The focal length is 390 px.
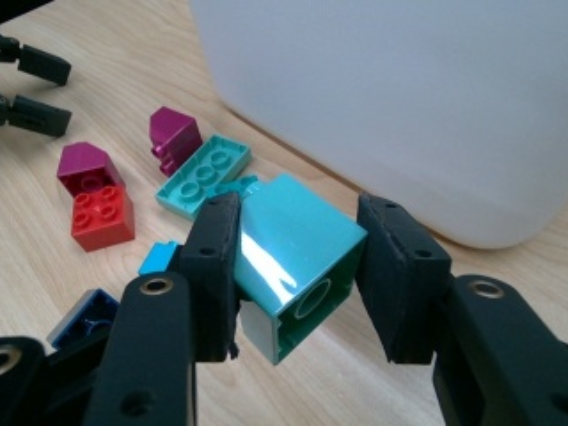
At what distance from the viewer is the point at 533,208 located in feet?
0.548

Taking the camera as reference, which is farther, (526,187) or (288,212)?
(526,187)

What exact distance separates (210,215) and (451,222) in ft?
0.473

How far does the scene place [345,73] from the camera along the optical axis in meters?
0.178

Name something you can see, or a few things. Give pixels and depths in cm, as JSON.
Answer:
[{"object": "teal plate", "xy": [203, 176], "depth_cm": 25.5}, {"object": "teal brick", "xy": [295, 258], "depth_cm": 9.1}]

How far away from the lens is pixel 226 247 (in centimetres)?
7.8

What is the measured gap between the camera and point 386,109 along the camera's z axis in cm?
17.5

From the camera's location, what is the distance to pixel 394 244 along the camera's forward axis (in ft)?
0.269

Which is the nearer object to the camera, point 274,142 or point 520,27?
point 520,27

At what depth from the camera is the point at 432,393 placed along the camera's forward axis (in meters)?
0.170

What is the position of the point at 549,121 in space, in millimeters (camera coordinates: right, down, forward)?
(88, -30, 131)

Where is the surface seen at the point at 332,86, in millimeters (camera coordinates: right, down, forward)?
(24, -62, 190)

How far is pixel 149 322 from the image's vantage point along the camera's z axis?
2.39 inches

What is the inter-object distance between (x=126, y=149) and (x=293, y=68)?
0.506ft

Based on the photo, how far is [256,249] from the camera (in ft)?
0.305

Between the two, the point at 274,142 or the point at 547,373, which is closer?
the point at 547,373

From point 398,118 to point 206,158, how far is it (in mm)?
138

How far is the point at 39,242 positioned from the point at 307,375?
0.617 feet
